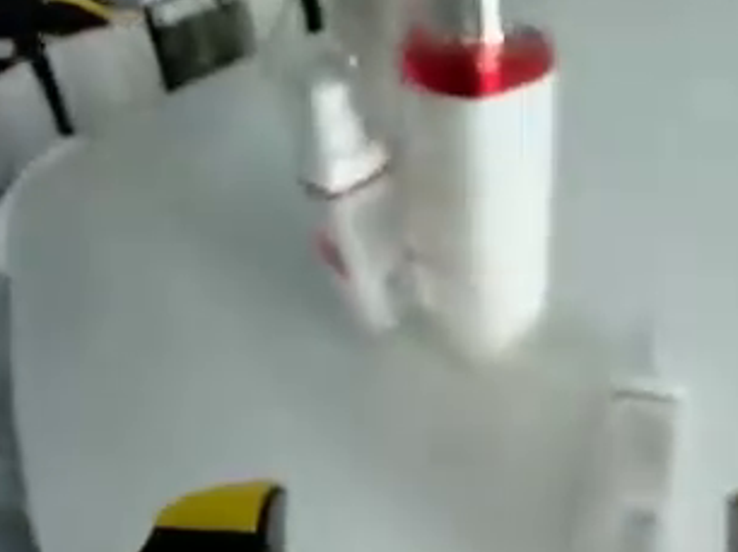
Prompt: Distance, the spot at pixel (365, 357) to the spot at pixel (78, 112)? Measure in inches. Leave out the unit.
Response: 72.1

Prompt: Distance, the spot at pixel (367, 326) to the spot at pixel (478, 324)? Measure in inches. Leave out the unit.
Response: 2.2

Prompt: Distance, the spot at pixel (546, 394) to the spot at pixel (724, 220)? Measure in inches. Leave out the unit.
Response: 6.3

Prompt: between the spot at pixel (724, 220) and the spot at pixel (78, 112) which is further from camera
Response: spot at pixel (78, 112)

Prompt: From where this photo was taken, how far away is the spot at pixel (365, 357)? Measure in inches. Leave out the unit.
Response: 8.8

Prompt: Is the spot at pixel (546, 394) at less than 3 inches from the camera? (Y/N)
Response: N

